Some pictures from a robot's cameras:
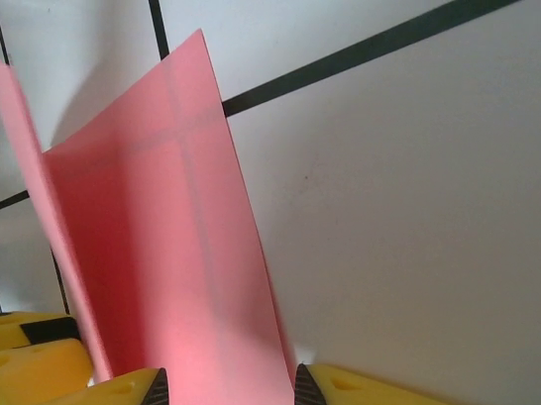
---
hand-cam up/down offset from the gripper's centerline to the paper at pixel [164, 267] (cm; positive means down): -1.0
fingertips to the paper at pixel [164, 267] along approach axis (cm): 3.9
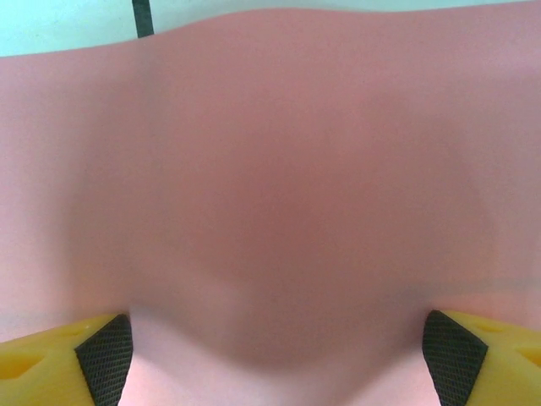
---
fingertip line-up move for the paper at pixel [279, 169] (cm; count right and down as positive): 0.0, -4.4
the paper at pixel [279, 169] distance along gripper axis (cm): 1.0
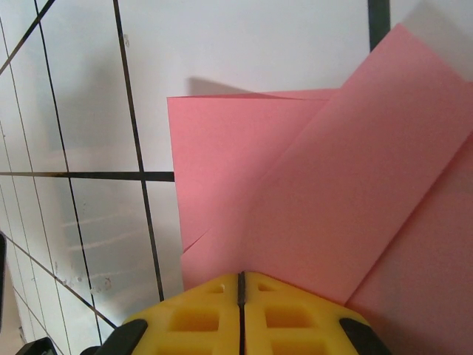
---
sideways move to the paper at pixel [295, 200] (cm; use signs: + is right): 1.3
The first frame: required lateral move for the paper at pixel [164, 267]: left
